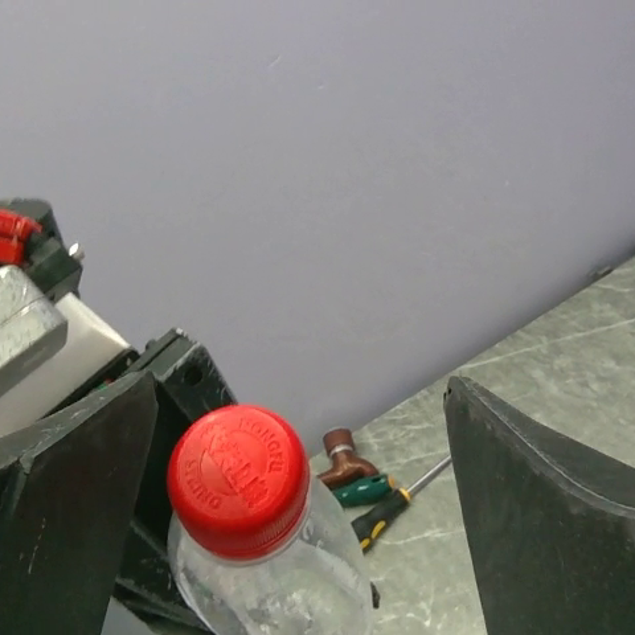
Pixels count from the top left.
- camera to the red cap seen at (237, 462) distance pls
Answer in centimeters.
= 12
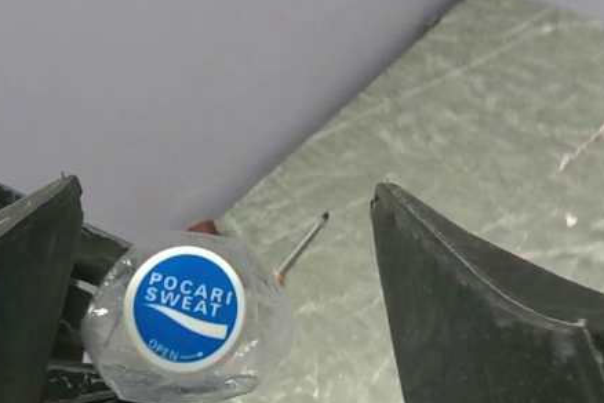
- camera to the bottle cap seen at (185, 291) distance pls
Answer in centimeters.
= 14
